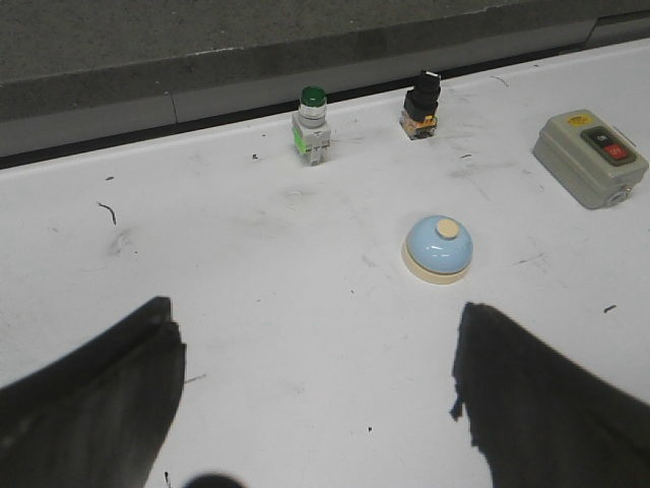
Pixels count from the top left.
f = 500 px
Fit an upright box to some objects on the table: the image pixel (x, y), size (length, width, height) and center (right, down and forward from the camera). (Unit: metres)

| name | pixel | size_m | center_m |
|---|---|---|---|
| blue round button | [438, 244] | [0.056, 0.040, 0.042] | [0.100, 0.006, 0.445] |

